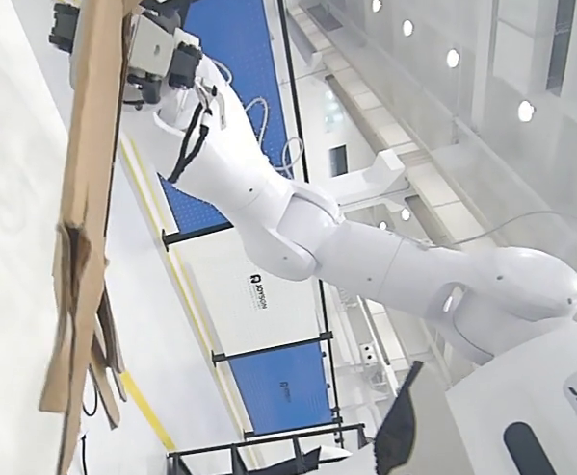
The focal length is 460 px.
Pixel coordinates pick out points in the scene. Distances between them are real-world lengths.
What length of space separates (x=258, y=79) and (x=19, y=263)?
111.93 inches

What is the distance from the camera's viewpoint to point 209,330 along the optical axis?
3.96 metres

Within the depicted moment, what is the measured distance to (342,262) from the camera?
0.58 metres

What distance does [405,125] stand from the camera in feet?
20.14

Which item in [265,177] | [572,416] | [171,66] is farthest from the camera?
[265,177]

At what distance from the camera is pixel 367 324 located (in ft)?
17.49

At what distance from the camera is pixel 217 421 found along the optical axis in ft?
11.99

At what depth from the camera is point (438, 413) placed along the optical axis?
0.11m

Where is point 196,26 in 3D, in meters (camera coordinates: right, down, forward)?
(-0.544, -1.221, 2.927)

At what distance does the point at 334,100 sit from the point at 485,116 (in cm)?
187.2

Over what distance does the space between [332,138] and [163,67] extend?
615.4 centimetres

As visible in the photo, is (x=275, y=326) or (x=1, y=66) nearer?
(x=1, y=66)

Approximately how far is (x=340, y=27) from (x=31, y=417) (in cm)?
723.7

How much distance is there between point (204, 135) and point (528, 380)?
34.0cm

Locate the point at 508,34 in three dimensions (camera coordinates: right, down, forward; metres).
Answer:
(1.783, -1.653, 4.696)

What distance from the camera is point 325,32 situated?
692.4 centimetres

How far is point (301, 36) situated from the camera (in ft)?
22.11

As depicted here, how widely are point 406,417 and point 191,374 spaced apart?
3.42 metres

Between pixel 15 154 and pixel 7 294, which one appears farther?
pixel 15 154

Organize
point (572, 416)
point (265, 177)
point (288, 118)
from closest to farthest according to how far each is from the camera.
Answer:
point (572, 416) < point (265, 177) < point (288, 118)

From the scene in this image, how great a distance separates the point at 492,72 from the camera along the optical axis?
4.99 m

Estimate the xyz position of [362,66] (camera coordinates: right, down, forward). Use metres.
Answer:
(0.862, -2.064, 6.611)

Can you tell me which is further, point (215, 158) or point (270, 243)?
point (270, 243)
